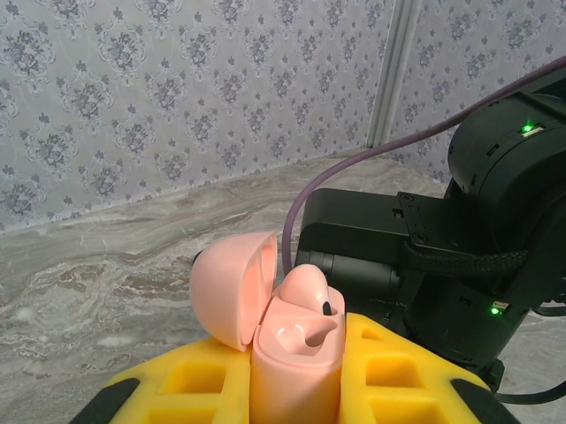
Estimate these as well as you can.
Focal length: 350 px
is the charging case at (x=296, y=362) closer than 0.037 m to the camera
no
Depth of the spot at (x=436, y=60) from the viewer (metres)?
0.770 m
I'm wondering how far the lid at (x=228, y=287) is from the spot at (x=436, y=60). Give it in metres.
0.863 m
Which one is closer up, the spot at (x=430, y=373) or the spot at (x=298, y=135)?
the spot at (x=430, y=373)
